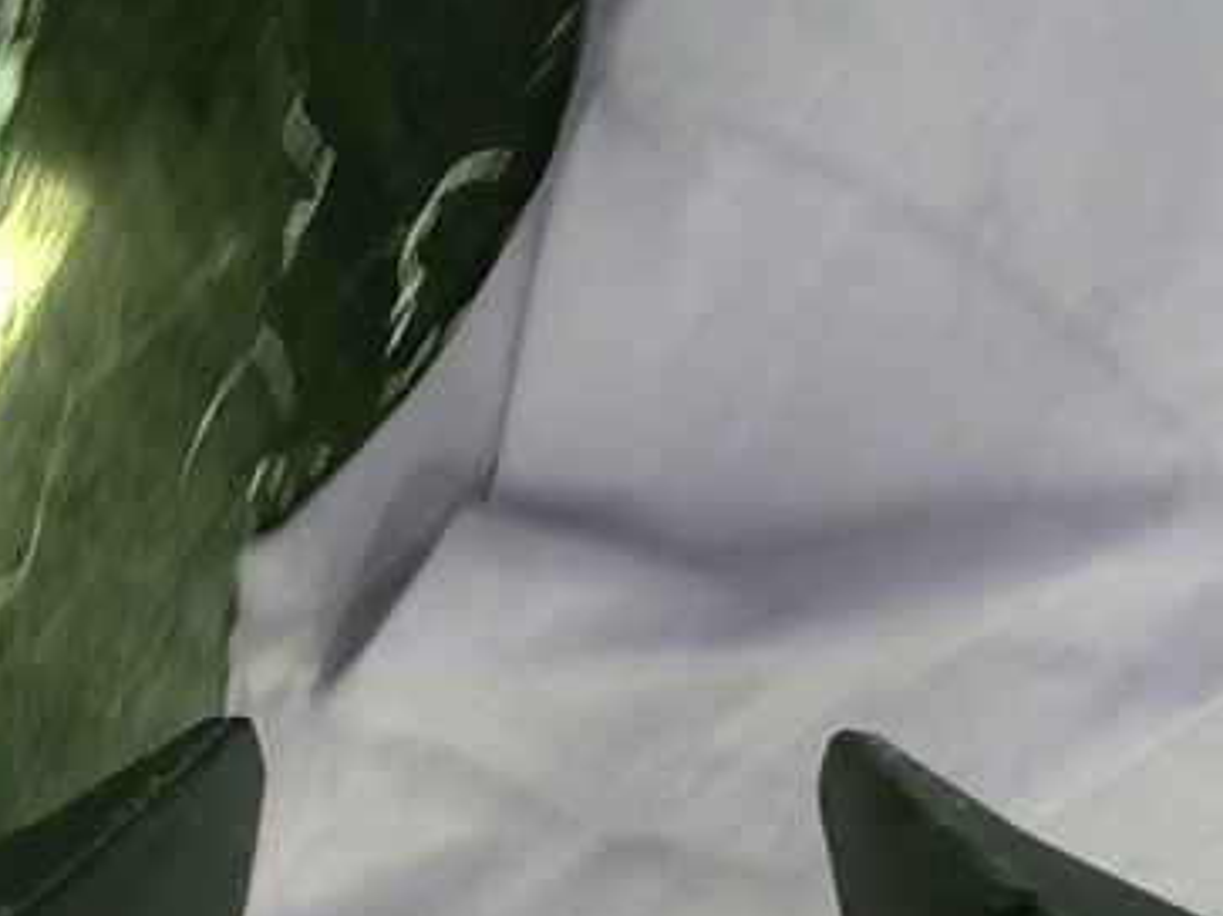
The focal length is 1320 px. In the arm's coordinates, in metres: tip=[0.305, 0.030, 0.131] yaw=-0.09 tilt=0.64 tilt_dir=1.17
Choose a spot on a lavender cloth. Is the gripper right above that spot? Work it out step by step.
Lavender cloth: at (891, 446)
Where the gripper would land: (416, 542)
Offset right in the image: about 0.099 m
Offset up in the image: about 0.017 m
Image right, in the arm's axes = (cos(yaw), sin(yaw)) = (cos(-0.09), sin(-0.09)) = (0.996, -0.090)
Image up, in the arm's axes = (-sin(yaw), cos(yaw)) = (0.090, 0.996)
Move = offset right * image right + offset up * image up = 0.099 * (0.996, -0.090) + 0.017 * (0.090, 0.996) = (0.100, 0.008) m
New position = tip + move = (0.305, 0.030) + (0.100, 0.008) = (0.405, 0.038) m
Distance to move = sqrt(0.100^2 + 0.008^2) = 0.100 m
Lined up (within 0.02 m)? 0.100 >= 0.02, so no
